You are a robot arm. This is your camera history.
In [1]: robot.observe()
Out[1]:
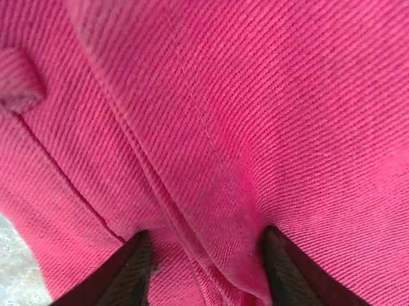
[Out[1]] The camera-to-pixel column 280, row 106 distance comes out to 84mm.
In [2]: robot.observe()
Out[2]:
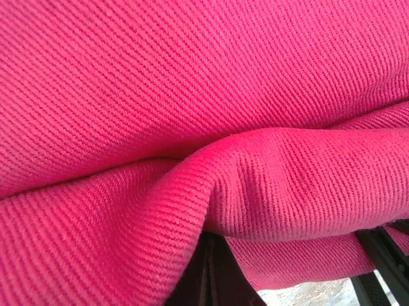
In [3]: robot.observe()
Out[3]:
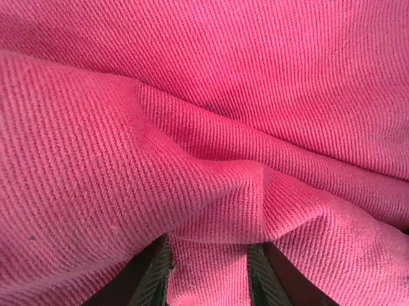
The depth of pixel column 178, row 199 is 70mm.
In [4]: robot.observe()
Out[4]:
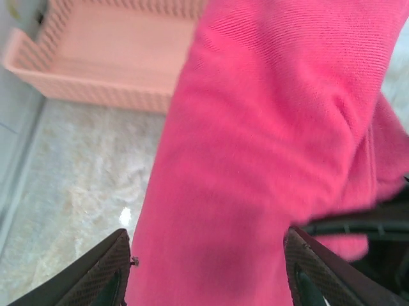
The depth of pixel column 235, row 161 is 135mm.
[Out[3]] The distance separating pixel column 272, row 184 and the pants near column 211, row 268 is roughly 38mm.
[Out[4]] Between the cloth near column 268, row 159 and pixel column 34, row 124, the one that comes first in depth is the cloth near column 268, row 159.
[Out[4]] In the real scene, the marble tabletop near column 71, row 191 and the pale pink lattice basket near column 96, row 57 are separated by 225mm, point to point.
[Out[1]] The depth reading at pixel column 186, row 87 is 80mm.
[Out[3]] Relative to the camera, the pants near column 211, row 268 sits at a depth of 90mm.
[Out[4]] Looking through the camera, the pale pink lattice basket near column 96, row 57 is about 418mm away.
